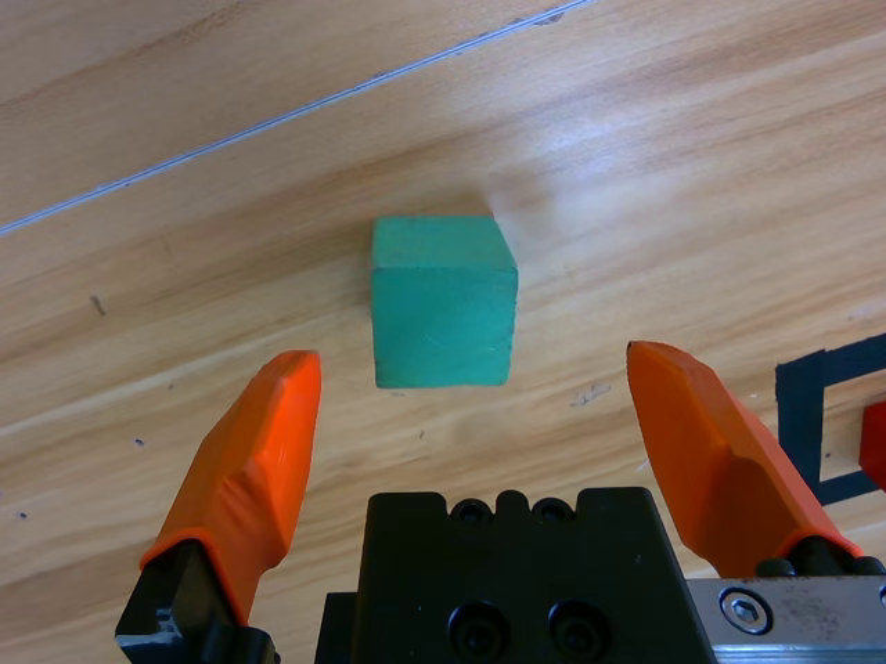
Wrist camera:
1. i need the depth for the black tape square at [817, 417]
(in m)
0.240
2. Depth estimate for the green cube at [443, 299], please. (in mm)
150
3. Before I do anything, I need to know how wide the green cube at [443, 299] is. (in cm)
4.0
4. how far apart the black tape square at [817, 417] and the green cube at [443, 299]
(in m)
0.196
